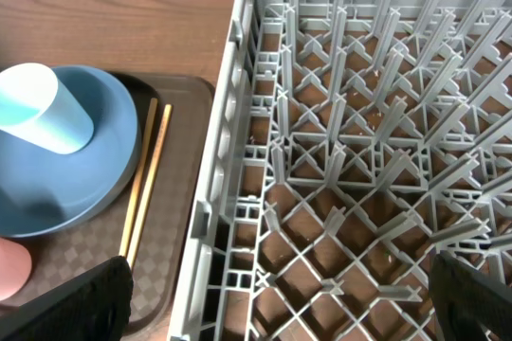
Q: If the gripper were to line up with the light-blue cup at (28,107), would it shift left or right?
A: left
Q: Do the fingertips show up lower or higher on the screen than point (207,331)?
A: higher
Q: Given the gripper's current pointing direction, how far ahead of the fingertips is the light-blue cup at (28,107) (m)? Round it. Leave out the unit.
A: 0.26
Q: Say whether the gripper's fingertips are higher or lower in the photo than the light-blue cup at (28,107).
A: lower
